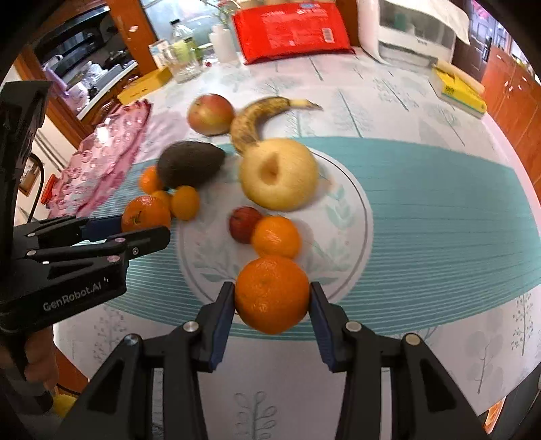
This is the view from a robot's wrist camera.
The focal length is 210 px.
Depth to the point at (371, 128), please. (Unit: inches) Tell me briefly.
9 inches.
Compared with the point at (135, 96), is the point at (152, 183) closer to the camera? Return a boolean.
true
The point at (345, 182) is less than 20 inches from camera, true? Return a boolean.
true
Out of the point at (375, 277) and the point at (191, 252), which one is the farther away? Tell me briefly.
I'd go with the point at (191, 252).
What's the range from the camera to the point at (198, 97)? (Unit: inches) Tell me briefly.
I'd estimate 9 inches.
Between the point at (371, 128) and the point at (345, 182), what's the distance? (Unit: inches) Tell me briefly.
Looks like 4 inches.
